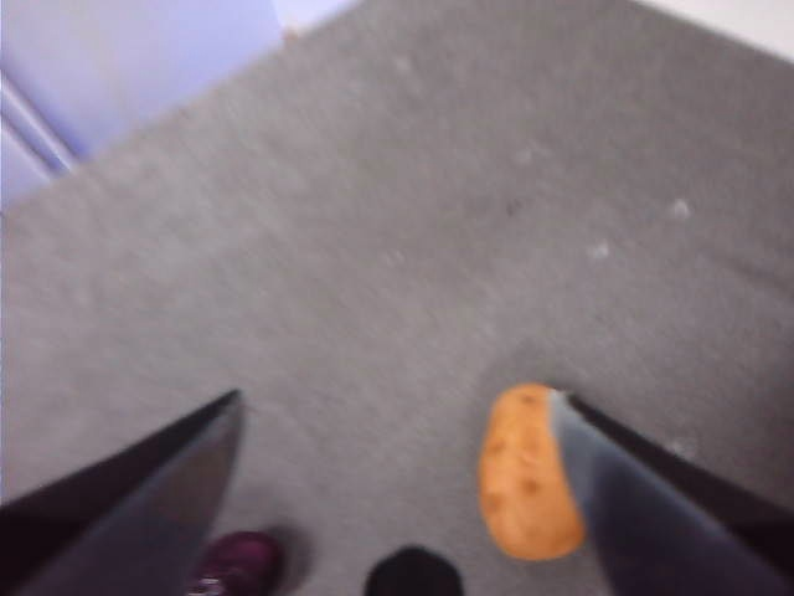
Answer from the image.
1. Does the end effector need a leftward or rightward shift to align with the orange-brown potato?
Easy: right.
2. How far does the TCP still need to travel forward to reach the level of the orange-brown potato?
Around 4.4 in forward.
